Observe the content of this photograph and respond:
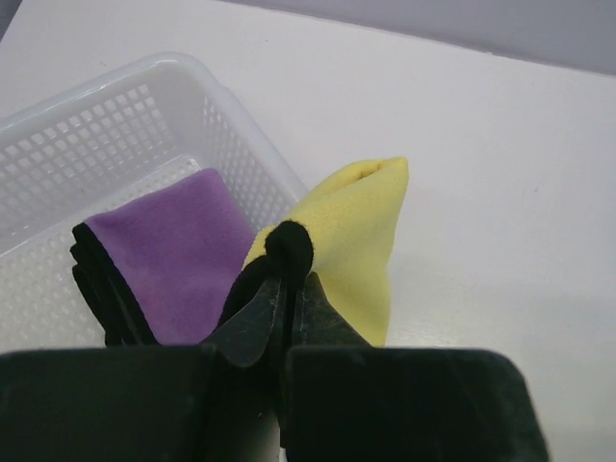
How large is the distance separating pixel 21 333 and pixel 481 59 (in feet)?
1.983

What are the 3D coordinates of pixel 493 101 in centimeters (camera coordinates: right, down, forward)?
(23.2, -17.1, 47.4)

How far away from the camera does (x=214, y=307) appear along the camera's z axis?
1.016 feet

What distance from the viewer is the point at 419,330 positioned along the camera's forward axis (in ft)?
1.219

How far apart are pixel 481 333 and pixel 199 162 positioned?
341mm

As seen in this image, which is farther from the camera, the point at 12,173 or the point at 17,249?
the point at 17,249

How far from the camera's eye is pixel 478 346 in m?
0.372

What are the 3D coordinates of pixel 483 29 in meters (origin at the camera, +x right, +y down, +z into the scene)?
(0.218, -0.261, 0.470)

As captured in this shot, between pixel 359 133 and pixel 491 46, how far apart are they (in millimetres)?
229

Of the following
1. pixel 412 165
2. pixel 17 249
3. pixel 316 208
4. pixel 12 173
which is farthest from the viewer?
pixel 412 165

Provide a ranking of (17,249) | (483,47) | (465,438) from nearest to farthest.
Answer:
1. (465,438)
2. (17,249)
3. (483,47)

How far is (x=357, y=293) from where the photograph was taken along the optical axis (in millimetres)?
173

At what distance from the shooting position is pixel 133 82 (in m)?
0.318

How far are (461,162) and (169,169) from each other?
1.081 ft

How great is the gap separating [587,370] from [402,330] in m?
0.193

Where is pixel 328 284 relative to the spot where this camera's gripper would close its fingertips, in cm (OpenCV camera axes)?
(1.4, 0.4, 1.3)

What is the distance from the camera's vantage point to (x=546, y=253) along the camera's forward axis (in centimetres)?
41.2

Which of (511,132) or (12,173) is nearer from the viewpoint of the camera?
(12,173)

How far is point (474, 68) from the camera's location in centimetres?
48.8

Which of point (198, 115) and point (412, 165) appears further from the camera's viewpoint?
point (412, 165)

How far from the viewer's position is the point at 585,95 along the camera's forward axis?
49.1 centimetres

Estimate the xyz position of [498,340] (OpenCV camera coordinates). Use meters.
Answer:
(0.188, 0.104, 0.376)

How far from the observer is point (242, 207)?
1.220 feet

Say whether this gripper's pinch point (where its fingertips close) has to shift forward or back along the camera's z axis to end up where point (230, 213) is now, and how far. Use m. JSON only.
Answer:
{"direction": "forward", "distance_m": 0.182}

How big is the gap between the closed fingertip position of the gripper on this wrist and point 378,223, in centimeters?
4.8

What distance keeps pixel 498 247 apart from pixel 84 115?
422mm

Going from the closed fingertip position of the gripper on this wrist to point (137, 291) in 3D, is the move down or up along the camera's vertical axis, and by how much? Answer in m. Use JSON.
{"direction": "down", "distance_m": 0.029}
